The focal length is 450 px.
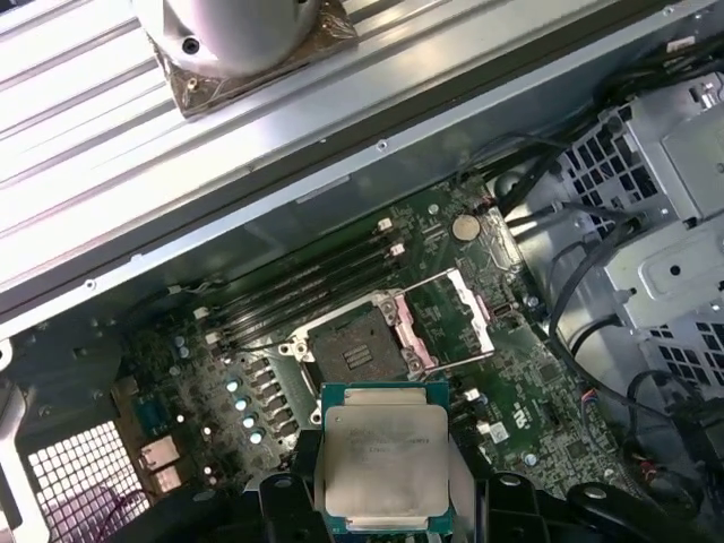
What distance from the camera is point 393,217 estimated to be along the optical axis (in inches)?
13.38

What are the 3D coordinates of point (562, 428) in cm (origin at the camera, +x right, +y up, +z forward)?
(14.9, -11.1, 32.6)

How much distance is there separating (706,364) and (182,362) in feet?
1.19

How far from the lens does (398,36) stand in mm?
373

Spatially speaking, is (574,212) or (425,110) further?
(574,212)

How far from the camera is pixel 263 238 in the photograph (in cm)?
27.7

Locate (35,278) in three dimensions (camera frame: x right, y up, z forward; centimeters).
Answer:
(-13.8, -0.1, 18.9)

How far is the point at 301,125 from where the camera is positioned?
373 millimetres

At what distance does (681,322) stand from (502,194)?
0.15 meters

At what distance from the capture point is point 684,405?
274mm

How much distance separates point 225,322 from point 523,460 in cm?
24.0

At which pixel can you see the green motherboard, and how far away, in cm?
(519, 364), 33.0 cm

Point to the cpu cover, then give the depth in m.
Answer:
(449,318), 0.333 m

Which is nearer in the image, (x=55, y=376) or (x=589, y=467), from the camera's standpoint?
(x=55, y=376)

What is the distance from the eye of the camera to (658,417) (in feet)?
0.99

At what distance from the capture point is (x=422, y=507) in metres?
0.15

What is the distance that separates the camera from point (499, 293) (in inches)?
13.15

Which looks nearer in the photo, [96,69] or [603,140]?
[603,140]

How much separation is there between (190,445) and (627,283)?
12.21 inches
